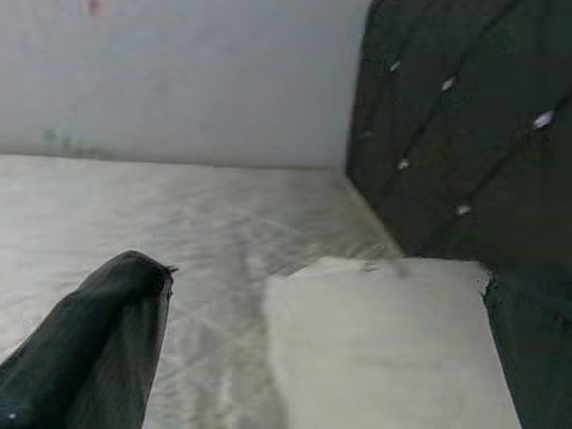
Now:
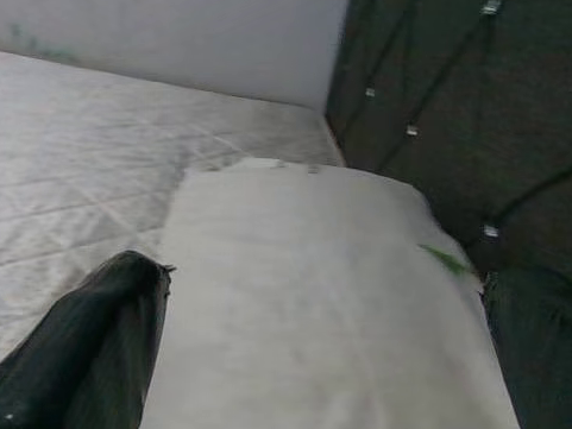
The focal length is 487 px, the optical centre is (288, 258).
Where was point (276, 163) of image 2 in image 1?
[360, 264]
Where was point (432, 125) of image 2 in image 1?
[490, 210]
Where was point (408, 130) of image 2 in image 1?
[459, 209]
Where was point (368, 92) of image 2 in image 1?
[401, 164]
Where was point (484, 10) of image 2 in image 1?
[537, 123]
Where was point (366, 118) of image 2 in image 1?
[405, 188]
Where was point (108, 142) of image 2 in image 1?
[172, 241]
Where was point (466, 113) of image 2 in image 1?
[532, 208]
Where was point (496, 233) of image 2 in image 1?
out of view
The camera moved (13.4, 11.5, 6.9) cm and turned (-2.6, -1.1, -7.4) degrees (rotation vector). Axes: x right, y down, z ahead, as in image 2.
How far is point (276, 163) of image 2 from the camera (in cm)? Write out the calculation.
Match in image 1: (360, 264)
Lens distortion: small
Corrected for the turn = (360, 264) rotated by (2.6, 1.1, 7.4) degrees = (370, 252)
Parallax in x = 370 - 276 = 94 px
Pixels from centre = 370 - 288 = 82 px
Depth = (focal length · move right - pixels from centre · move ahead) / parallax = (487 · 13.4 - 82 · 6.9) / 94 = (6525.8 - 565.8) / 94 = 5960 / 94 = 63.4 cm
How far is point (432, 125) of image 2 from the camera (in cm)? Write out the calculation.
Match in image 1: (490, 210)
Lens distortion: small
Corrected for the turn = (490, 210) rotated by (2.6, 1.1, 7.4) degrees = (508, 215)
Parallax in y = 215 - 125 = 90 px
Pixels from centre = 215 - 258 = -43 px
Depth = (focal length · move down - pixels from centre · move ahead) / parallax = (487 · 11.5 - (-43) · 6.9) / 90 = (5600.5 - (-296.7)) / 90 = 5897.2 / 90 = 65.5 cm
